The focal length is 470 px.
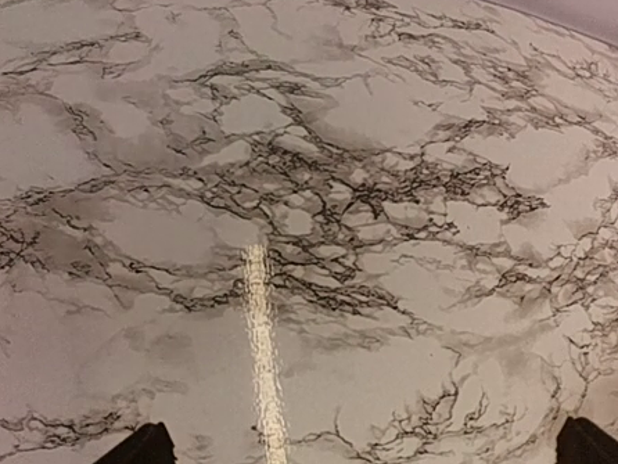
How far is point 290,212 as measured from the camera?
340mm

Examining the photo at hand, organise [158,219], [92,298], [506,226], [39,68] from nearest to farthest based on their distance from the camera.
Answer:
[92,298]
[158,219]
[39,68]
[506,226]

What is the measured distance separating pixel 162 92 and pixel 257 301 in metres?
0.18

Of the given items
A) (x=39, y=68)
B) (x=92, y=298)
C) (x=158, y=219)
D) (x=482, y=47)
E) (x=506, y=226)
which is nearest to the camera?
(x=92, y=298)

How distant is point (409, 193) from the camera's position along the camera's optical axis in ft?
1.23

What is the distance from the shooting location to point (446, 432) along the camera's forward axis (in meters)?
0.30

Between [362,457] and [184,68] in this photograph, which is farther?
[184,68]

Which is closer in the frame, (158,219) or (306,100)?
(158,219)

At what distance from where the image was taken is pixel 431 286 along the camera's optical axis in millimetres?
345

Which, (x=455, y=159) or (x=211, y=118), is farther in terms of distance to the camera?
(x=455, y=159)

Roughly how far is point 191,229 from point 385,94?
0.22 meters

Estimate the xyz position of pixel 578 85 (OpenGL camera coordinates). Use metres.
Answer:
(0.360, 0.197, -0.535)

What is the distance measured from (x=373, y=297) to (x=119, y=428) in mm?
192

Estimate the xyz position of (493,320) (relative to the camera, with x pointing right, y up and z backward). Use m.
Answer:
(0.145, -0.071, -0.346)

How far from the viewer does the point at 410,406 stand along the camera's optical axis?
11.83 inches

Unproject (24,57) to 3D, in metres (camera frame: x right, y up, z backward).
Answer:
(-0.246, 0.143, -0.332)

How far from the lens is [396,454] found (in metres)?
0.28

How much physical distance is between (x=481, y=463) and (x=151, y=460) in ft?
0.92

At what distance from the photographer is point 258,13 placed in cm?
42.1

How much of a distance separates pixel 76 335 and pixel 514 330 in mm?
321

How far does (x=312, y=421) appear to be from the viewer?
28.1cm

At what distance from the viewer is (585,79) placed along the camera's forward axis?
1.804 feet

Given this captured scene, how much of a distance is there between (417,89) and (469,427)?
0.31m
